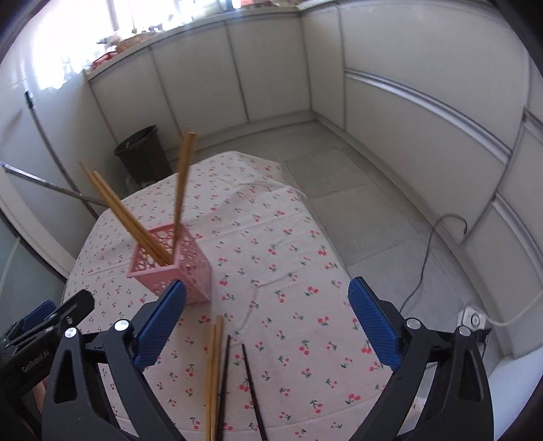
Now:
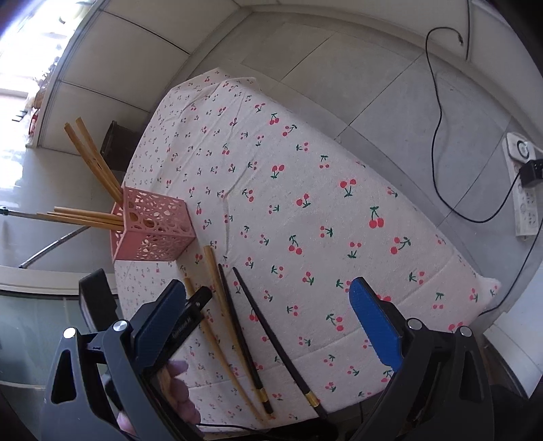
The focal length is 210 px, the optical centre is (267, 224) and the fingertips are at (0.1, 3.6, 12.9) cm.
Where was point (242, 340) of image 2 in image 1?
[221, 401]
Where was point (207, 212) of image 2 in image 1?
[233, 288]
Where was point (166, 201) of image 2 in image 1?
[201, 257]
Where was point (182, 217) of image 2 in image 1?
[206, 278]
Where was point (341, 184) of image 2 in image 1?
[353, 320]
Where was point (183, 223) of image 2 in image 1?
[206, 284]
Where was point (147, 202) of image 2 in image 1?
[191, 249]
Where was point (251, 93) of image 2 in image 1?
[309, 216]
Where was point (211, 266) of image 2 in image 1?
[217, 332]
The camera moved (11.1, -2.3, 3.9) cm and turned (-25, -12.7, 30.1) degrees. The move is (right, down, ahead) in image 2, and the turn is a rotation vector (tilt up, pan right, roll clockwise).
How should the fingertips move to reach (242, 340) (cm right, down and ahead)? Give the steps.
Match in image 1: (221, 401)
Lens distortion: too large to triangulate
Depth ≈ 20.7 cm
Right of the camera ≈ -2.9 cm
Down from the camera ≈ 13.0 cm
From the fingertips = (right, down, depth) − fingertips = (-2.9, 13.0, 20.7) − (0.1, 3.6, 12.9) = (-3.0, 9.4, 7.8) cm
Between the fingers? no
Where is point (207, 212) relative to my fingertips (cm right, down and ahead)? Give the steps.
Match in image 1: (233, 288)
Lens distortion: small
With the camera's turn undone = (233, 288) rotated by (25, 12.7, -30.1) degrees = (291, 194)
Disparity in x = 291 − 207 = 84 px
Pixels from centre = 291 − 267 = 24 px
Depth = (focal length × move right − pixels from centre × move ahead) ÷ disparity = (210 × 11.1 − 24 × 3.9) ÷ 84 = (2331 − 93.6) ÷ 84 = 2237.4 ÷ 84 = 26.6 cm
Right of the camera ≈ -7.9 cm
Down from the camera ≈ -1.6 cm
From the fingertips = (right, down, depth) − fingertips = (-7.9, -1.6, 26.6) − (0.1, 3.6, 12.9) = (-8.0, -5.2, 13.7) cm
Between the fingers? no
